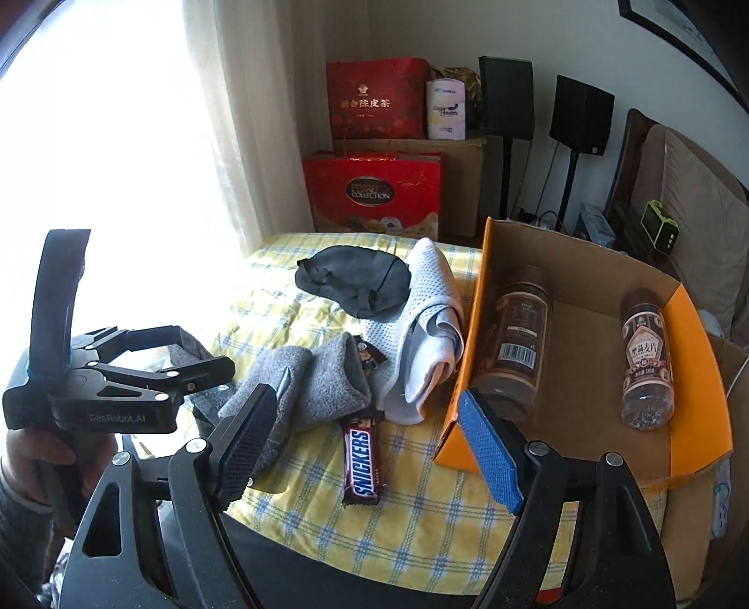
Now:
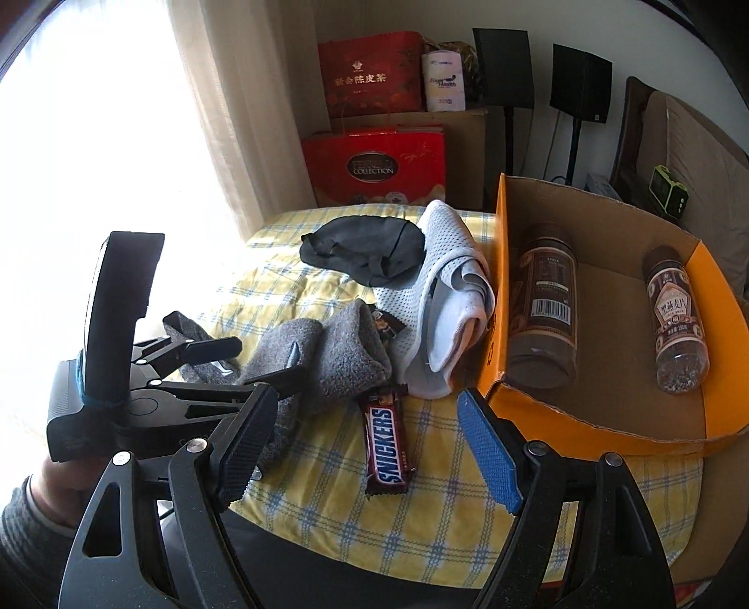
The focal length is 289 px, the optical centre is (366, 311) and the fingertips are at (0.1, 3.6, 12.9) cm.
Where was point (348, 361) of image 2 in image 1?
[333, 389]
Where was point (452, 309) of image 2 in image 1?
[427, 350]
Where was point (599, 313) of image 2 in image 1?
[570, 352]
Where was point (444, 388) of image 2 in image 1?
[417, 416]
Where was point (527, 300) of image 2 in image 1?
[497, 342]
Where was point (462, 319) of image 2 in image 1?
[433, 361]
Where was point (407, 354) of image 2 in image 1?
[386, 384]
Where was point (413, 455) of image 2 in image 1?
[385, 473]
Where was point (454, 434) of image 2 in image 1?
[423, 457]
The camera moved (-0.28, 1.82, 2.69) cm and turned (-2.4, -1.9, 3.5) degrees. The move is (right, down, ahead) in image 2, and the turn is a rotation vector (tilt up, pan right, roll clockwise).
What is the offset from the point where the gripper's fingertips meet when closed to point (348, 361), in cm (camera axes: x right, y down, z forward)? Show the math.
Same point in image 1: (333, 389)
Lens distortion: too large to triangulate
Depth ≈ 18.9 cm
Right of the camera = (x − centre x) × depth ÷ focal length = (348 − 366) × 18.9 ÷ 289 = -1.2 cm
Down from the camera = (y − centre y) × depth ÷ focal length = (361 − 311) × 18.9 ÷ 289 = 3.3 cm
From the fingertips = (right, down, depth) − fingertips = (-1.2, 3.3, 18.9) − (0.1, 3.6, 12.9) = (-1.3, -0.3, 6.0) cm
Would closing now pinch that exact spot? no
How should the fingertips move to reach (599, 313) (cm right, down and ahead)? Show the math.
Same point in image 1: (570, 352)
Lens distortion: too large to triangulate
Depth ≈ 22.6 cm
Right of the camera ≈ 24.0 cm
Down from the camera ≈ 0.3 cm
From the fingertips = (right, down, depth) − fingertips = (24.0, 0.3, 22.6) − (0.1, 3.6, 12.9) = (23.9, -3.3, 9.7) cm
Would closing now pinch that exact spot? no
